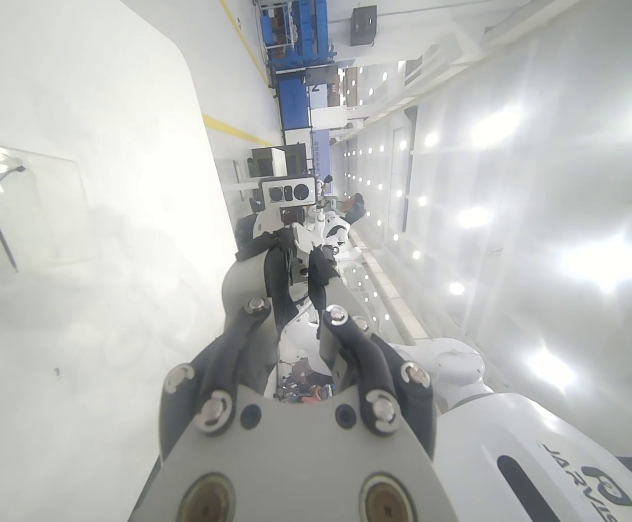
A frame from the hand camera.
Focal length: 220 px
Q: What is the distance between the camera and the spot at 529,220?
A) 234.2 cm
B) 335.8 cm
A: B) 335.8 cm
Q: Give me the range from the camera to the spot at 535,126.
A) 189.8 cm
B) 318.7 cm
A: B) 318.7 cm
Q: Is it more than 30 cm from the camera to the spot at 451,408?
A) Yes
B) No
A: A) Yes
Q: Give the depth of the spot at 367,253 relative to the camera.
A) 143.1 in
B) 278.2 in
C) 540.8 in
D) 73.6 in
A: B) 278.2 in
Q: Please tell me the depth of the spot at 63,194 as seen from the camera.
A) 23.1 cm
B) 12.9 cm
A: A) 23.1 cm
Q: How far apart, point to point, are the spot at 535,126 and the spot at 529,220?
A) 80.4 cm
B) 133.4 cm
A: B) 133.4 cm
